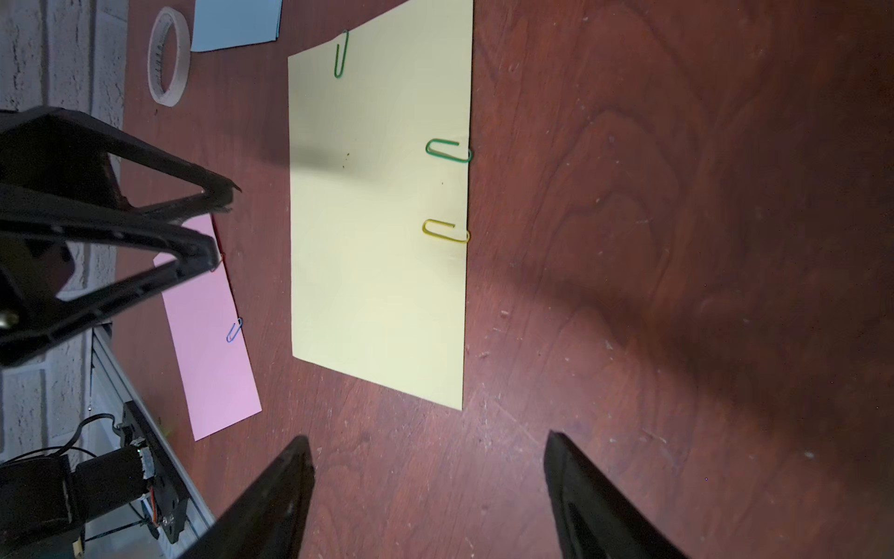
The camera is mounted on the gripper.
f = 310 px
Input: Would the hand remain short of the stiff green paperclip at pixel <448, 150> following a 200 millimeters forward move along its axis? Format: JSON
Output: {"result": false}
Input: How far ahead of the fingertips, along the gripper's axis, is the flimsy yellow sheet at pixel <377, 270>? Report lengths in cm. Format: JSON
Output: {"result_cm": 11.2}
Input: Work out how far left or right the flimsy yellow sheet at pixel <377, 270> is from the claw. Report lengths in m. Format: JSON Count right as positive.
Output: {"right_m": -0.035}
